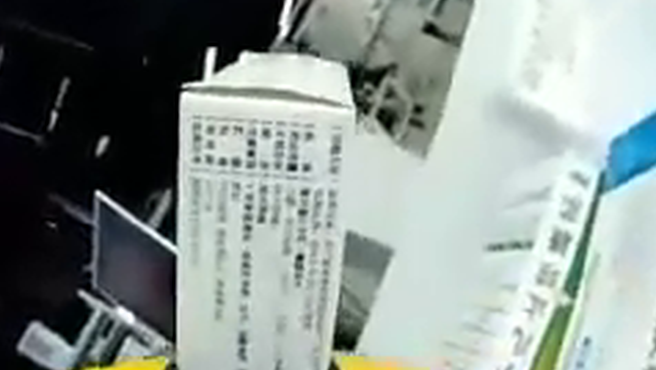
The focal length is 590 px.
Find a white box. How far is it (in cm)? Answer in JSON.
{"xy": [271, 120], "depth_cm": 9.4}
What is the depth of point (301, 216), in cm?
9.5
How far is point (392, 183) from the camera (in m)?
2.182
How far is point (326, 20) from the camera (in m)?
4.633
